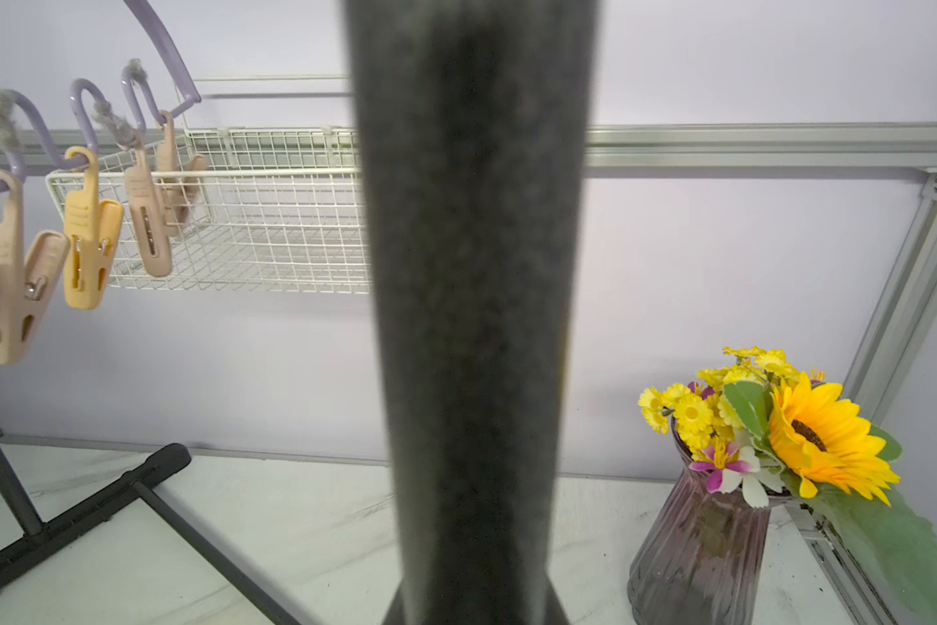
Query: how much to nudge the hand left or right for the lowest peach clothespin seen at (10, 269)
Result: left by 29 cm
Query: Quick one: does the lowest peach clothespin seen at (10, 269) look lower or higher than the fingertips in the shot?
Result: higher
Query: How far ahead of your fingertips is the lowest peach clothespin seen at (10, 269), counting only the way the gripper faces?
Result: 20 cm
